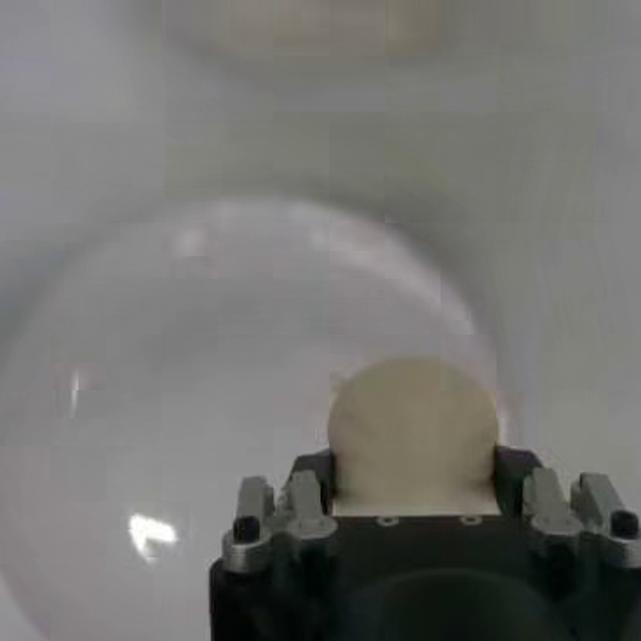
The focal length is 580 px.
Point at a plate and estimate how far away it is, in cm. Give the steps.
Location: (140, 436)
Edge pixels: (2, 572), (390, 232)
Size in pixels = √((390 − 2)² + (572 − 232)²) = 516 px
Physical size ≈ 30.5 cm
Depth = focal length × physical size ÷ size in pixels = 580 × 30.5 ÷ 516 = 34.3 cm
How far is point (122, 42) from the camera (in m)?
0.36
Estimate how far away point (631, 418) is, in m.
0.43
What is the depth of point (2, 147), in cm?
34.3
